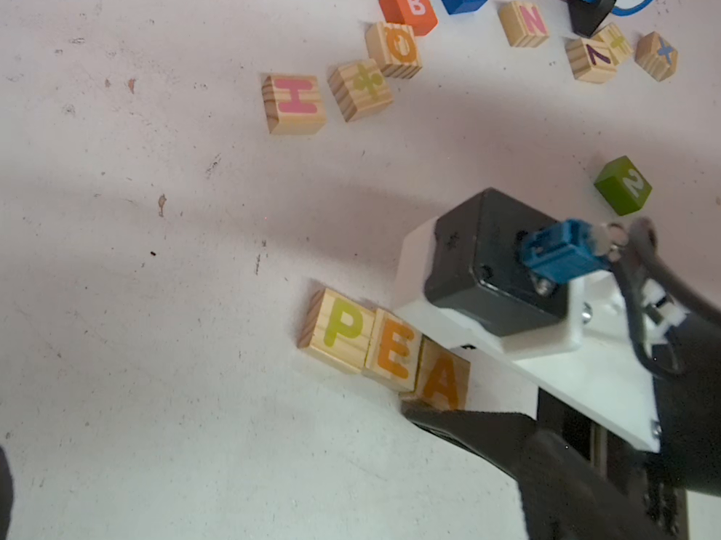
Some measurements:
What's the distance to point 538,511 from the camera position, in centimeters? 10 cm
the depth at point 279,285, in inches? 10 in
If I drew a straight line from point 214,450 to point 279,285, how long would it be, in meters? 0.08 m
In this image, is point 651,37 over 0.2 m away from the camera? yep
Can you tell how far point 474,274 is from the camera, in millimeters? 154 mm
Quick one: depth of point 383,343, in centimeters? 26 cm
